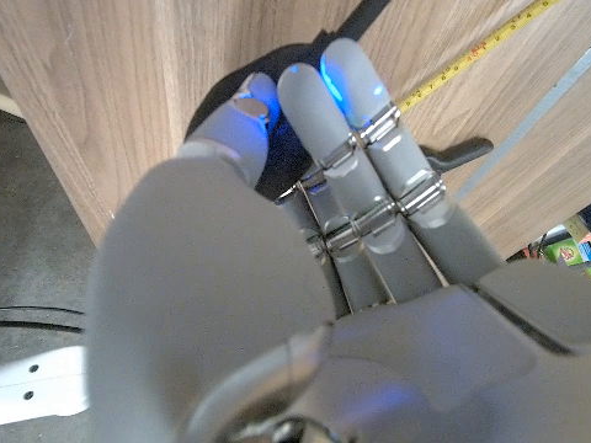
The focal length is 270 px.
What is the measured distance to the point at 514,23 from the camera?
0.657ft

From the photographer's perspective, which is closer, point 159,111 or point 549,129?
point 159,111

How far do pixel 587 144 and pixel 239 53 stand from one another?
41.8 centimetres

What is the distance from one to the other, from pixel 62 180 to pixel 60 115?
76mm

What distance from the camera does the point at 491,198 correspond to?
388 millimetres

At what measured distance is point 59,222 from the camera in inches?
38.50

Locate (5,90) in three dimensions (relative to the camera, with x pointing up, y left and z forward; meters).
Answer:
(0.221, 0.535, 0.534)

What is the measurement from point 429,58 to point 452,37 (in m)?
0.019

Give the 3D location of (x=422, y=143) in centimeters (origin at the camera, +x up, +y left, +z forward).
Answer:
(7.7, -13.9, 29.6)

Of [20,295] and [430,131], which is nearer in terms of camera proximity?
[430,131]

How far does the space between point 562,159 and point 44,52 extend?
1.745 ft

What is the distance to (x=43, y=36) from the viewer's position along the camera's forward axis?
0.191 meters

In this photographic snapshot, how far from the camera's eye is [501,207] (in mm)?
408

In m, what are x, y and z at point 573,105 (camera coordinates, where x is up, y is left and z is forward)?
(0.111, -0.291, 0.281)

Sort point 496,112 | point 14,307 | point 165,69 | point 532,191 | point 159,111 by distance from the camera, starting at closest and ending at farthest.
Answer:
point 165,69 → point 159,111 → point 496,112 → point 532,191 → point 14,307

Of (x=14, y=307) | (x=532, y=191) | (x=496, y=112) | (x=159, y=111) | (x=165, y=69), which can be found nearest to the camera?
(x=165, y=69)

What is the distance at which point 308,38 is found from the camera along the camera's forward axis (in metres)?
0.208

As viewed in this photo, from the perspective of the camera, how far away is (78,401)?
32.1 centimetres

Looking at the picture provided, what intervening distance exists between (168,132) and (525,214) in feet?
1.706

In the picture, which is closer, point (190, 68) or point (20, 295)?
point (190, 68)

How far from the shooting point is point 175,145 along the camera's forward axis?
0.265 meters

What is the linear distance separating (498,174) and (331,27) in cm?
28.6

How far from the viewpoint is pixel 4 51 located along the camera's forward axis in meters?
0.195
